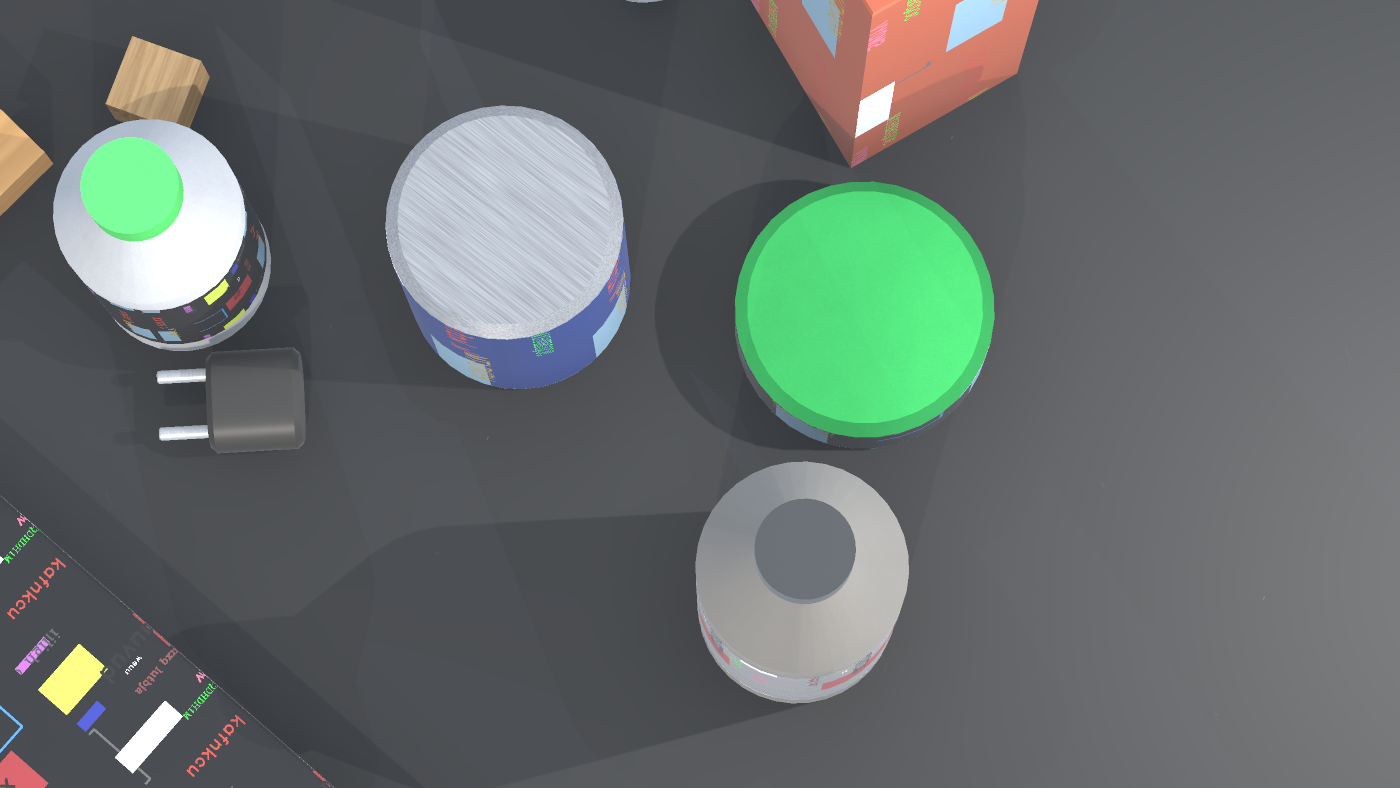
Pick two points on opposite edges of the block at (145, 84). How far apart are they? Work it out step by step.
True span ~ 2.9 cm
Edges: (117, 74), (198, 105)
Apparent span = sqrt((198 - 117)**2 + (105 - 74)**2) = 87 px
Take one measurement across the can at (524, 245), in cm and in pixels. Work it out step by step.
True span ~ 7.3 cm
Edges: (392, 262), (625, 233)
Apparent span = sqrt((625 - 392)**2 + (262 - 233)**2) = 235 px
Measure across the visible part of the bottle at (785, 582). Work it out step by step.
True span ~ 6.4 cm
Edges: (696, 582), (907, 582)
Apparent span = 907 - 696 = 211 px
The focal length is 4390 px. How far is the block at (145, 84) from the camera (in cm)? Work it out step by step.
Distance = focal length * true span / apparent span = 4390 * 2.9 / 87 = 146.3 cm
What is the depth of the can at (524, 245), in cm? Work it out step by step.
Distance = focal length * true span / apparent span = 4390 * 7.3 / 235 = 136.4 cm
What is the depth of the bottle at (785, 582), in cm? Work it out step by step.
Distance = focal length * true span / apparent span = 4390 * 6.4 / 211 = 133.2 cm
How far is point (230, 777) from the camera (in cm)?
142.4
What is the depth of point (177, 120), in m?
1.45
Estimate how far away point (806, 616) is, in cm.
131.7
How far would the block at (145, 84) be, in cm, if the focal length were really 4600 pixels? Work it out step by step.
Distance = focal length * true span / apparent span = 4600 * 2.9 / 87 = 153.3 cm
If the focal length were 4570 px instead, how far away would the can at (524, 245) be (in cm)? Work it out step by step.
Distance = focal length * true span / apparent span = 4570 * 7.3 / 235 = 142.0 cm
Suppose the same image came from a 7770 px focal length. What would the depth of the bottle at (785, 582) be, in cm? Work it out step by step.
Distance = focal length * true span / apparent span = 7770 * 6.4 / 211 = 235.7 cm
